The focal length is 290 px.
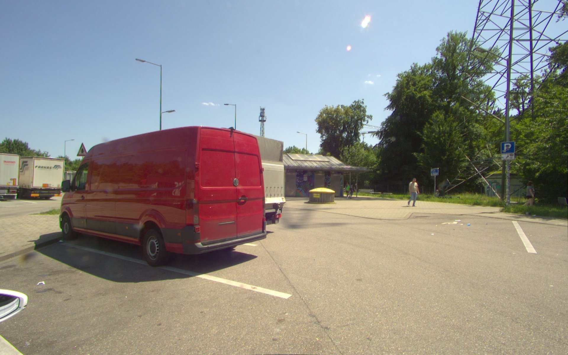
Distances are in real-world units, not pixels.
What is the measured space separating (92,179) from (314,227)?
688 cm

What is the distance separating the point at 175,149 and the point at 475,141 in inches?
2304

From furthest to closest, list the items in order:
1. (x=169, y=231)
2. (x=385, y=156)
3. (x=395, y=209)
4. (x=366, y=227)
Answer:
(x=385, y=156)
(x=395, y=209)
(x=366, y=227)
(x=169, y=231)

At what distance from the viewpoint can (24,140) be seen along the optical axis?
68.7 m

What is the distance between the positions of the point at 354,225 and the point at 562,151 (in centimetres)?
1115

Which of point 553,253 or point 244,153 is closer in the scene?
point 244,153

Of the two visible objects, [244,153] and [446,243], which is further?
[446,243]

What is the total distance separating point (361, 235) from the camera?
28.6 ft

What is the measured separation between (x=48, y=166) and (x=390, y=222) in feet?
104

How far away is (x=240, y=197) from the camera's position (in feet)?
18.3

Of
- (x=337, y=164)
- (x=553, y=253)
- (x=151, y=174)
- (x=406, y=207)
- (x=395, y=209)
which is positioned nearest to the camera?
(x=151, y=174)

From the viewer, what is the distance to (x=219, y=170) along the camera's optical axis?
5.25 m

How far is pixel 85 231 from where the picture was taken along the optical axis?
24.1ft

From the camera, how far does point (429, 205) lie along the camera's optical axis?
2051 cm

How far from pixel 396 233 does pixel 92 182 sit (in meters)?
8.63

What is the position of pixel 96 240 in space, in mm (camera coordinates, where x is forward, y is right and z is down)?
(8007, -5179, 1515)

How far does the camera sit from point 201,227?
4.89 m

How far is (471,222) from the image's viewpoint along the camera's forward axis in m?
11.9

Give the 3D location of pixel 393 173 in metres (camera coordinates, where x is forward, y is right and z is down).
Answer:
(53.27, 20.05, -1.63)

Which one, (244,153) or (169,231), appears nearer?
(169,231)

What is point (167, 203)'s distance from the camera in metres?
5.19

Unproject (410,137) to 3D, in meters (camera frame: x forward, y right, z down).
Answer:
(50.74, 21.98, -7.67)

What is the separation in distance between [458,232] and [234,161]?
768 centimetres
